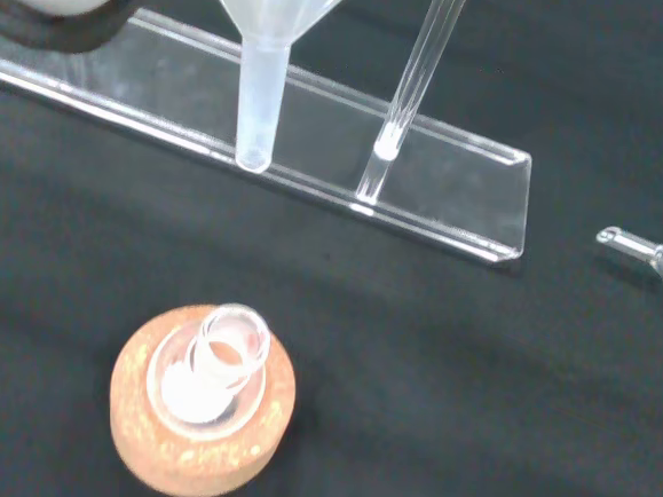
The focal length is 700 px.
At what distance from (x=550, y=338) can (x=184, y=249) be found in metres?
0.21

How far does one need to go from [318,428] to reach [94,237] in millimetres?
153

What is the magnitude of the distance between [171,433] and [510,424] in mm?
178

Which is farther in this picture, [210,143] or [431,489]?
[210,143]

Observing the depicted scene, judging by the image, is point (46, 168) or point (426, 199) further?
point (426, 199)

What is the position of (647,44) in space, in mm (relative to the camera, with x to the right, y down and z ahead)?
(286, -185, 637)

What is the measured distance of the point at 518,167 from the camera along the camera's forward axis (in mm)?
485

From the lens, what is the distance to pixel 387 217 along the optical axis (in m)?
0.43

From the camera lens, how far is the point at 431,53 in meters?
0.39

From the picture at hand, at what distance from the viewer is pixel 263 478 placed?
1.032 ft

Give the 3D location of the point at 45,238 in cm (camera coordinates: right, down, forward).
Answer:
(-14.6, -0.5, 36.0)

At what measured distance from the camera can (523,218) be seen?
455mm

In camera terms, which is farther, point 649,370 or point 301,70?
point 301,70

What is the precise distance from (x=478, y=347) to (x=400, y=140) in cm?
14.0

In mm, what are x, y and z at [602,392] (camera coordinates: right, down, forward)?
(150, 80, 390)

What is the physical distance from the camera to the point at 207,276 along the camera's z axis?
1.214ft

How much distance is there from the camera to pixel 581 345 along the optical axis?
0.41 meters

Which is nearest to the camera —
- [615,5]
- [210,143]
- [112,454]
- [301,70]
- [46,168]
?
[112,454]

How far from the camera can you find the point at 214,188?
40.7cm

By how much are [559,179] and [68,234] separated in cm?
32.4

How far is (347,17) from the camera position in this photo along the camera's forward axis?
546mm

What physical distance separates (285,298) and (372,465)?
3.84 inches

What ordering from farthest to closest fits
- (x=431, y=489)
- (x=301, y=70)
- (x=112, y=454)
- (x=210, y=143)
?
(x=301, y=70) → (x=210, y=143) → (x=431, y=489) → (x=112, y=454)
